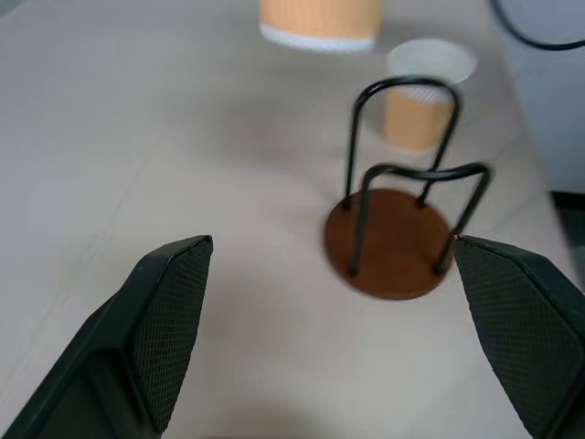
> How far from the camera would you say the point at column 353, row 208 is? Answer in a sentence.
The distance between the lens and the point at column 353, row 208 is 303mm.
> between the point at column 412, row 292 and the point at column 510, row 362 which is further from camera
Answer in a sentence.
Out of the point at column 412, row 292 and the point at column 510, row 362, the one further from the camera is the point at column 412, row 292.
> I need to know if the point at column 81, row 242 is closer than 130mm to the camera.
Nope.
> How far off is the point at column 162, row 272 from whoever took this picture? Answer in a sentence.
In this image, the depth of the point at column 162, row 272 is roughly 72mm.
> How far is the point at column 148, row 352 from me, looking through this camera? Answer in a sentence.
Along the camera's viewing axis, the point at column 148, row 352 is 64mm out.
> Camera-to-point at column 140, row 424 range? Answer in a sentence.
The range from the camera to the point at column 140, row 424 is 65mm.
